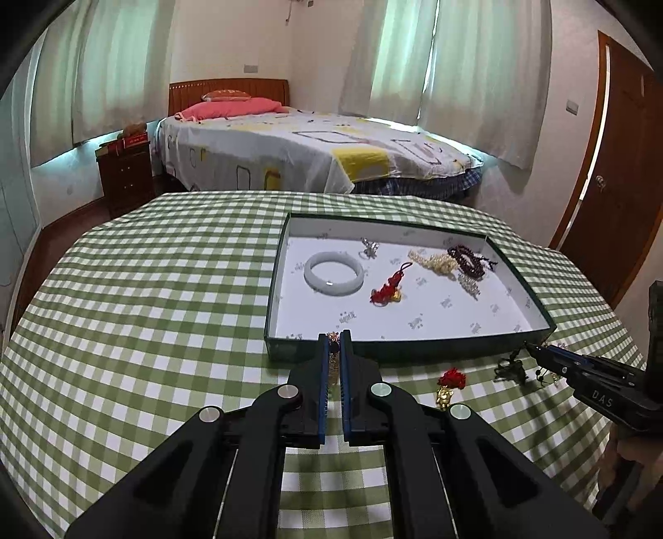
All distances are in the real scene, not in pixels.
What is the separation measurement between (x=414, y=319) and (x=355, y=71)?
2290 millimetres

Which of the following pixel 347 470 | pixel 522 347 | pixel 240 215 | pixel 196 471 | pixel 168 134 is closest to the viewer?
pixel 196 471

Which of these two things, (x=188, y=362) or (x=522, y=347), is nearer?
(x=188, y=362)

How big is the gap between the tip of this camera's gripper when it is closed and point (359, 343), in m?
0.062

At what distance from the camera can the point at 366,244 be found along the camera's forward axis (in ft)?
1.143

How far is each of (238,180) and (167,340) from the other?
2.622ft

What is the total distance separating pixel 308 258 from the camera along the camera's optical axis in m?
0.321

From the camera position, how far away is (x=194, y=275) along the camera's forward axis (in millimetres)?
272

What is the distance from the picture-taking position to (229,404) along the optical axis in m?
0.166

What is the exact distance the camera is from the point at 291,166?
65.0cm

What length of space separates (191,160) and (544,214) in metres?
2.252

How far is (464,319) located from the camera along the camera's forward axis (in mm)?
267

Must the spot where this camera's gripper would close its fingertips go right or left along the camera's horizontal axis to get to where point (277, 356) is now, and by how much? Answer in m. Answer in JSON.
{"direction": "left", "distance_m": 0.047}

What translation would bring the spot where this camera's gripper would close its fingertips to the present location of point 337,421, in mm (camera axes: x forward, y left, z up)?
(38, -2, -73)

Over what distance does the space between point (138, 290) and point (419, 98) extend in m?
2.065

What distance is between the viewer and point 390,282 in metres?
0.277

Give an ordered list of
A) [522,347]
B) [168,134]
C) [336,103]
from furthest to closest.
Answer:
1. [336,103]
2. [168,134]
3. [522,347]

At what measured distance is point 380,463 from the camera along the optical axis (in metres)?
0.144

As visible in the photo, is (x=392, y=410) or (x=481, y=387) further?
(x=481, y=387)

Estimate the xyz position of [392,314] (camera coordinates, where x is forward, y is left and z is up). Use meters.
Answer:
(0.263, -0.061, -0.039)

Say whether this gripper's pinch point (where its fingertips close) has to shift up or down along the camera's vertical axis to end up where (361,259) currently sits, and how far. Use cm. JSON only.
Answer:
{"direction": "up", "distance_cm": 5.8}

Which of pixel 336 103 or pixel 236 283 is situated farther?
pixel 336 103

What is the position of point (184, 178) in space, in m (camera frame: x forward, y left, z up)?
(1.263, 0.918, 0.604)

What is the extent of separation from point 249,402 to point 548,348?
26.8 cm

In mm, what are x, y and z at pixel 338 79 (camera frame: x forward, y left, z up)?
(1894, -33, 1889)

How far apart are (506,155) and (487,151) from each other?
0.465ft

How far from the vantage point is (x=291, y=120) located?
1.223m
